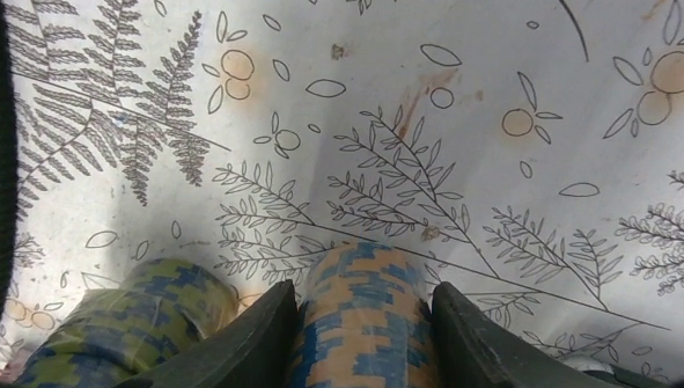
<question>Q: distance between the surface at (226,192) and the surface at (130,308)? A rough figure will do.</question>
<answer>I get 4cm.</answer>
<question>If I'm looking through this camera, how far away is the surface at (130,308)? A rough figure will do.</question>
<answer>It's about 14cm away.</answer>
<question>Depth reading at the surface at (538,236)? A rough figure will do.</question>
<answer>It's about 15cm away.</answer>
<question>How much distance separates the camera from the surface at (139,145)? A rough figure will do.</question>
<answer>15cm.</answer>
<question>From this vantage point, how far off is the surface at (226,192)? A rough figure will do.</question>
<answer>16cm.</answer>
